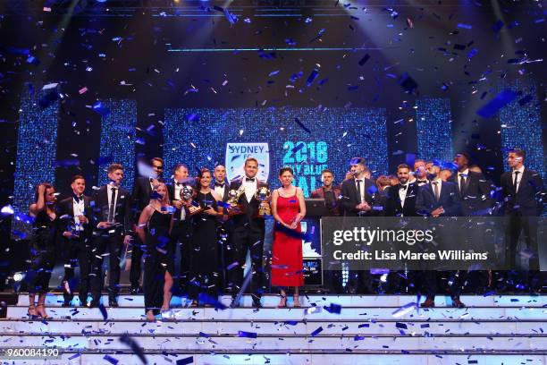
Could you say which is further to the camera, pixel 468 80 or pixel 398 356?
pixel 468 80

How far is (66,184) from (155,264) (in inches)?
200

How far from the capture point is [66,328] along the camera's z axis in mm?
5500

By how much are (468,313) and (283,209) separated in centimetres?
203

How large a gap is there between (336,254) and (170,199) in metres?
1.76

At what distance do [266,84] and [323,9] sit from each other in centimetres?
156

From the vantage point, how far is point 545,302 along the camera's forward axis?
5.88 metres

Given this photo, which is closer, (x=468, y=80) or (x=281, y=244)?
(x=281, y=244)

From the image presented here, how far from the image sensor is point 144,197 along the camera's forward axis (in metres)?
6.57

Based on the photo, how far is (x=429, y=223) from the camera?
6.02m

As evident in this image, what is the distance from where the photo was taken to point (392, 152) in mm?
9969

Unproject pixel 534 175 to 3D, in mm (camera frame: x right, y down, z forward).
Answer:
(2927, -75, 6691)

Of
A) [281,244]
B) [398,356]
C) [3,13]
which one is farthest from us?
[3,13]

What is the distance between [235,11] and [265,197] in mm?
4981

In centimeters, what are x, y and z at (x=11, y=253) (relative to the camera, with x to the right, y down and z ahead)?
(-435, 118, 988)

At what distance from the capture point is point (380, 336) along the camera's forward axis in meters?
5.03

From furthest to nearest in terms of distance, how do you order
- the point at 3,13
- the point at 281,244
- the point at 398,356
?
the point at 3,13
the point at 281,244
the point at 398,356

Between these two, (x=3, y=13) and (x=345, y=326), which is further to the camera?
(x=3, y=13)

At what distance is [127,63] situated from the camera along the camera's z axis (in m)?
10.2

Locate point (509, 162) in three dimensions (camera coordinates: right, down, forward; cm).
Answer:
(265, -23, 669)

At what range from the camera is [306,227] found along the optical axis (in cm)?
777

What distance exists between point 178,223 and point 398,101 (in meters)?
5.51

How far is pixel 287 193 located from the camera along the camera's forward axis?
20.0 ft
